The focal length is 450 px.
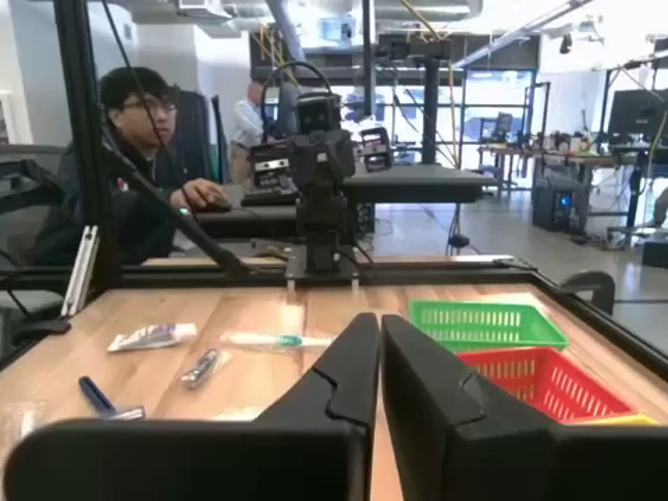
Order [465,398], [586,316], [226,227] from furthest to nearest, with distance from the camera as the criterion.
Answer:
[226,227] > [586,316] > [465,398]

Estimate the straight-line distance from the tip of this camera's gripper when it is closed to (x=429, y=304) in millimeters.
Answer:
476

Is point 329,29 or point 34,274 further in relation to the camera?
point 329,29

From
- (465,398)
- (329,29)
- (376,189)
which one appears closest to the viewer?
(465,398)

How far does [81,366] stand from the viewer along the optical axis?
0.50 metres

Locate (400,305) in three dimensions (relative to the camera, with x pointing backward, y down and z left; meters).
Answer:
(-0.683, 0.083, -0.101)

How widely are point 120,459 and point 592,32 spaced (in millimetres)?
5326

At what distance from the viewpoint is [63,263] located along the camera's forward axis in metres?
0.84

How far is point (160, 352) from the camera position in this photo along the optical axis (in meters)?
0.54

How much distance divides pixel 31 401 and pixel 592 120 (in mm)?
5156

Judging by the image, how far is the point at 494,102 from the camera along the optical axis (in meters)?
4.66

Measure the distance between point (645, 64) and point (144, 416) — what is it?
517.9 centimetres

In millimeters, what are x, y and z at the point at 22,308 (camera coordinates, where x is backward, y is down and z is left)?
(-652, 83, 447)

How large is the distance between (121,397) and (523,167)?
5.17m

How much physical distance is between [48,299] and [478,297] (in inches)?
27.24

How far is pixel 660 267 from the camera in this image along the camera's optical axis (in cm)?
364.3

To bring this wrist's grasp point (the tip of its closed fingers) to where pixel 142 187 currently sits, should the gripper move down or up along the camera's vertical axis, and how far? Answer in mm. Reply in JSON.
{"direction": "up", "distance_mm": 120}

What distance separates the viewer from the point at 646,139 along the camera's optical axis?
396.8 cm

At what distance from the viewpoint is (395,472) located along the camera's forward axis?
13.60 inches

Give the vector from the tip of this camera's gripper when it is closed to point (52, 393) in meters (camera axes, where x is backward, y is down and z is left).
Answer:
(-0.345, 0.124, 0.296)

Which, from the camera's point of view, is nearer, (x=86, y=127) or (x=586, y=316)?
(x=586, y=316)

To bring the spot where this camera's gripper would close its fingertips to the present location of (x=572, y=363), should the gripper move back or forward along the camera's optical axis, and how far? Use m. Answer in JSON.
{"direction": "forward", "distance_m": 0.288}

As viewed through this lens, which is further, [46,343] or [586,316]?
[586,316]

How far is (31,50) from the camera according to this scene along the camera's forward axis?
2.41 metres

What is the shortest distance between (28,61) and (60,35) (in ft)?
7.50

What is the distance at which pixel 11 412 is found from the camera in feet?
1.38

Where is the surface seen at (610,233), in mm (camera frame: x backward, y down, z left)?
(-4335, -170, -2705)
